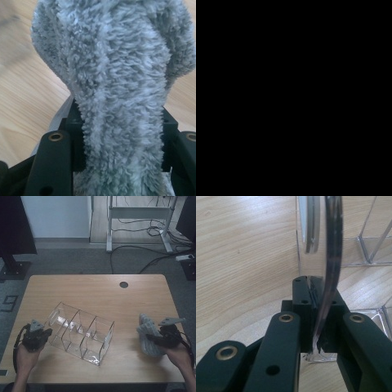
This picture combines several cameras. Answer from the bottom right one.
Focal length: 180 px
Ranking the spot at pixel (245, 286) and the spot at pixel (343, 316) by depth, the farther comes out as the spot at pixel (245, 286).
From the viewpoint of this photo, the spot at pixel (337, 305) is 86 mm away.
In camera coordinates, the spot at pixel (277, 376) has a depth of 50 mm.
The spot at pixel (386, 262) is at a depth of 204 mm.
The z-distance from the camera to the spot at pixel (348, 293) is 186 mm.
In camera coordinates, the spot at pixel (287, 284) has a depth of 194 mm.
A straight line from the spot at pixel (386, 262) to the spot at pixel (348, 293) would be 65 mm long.
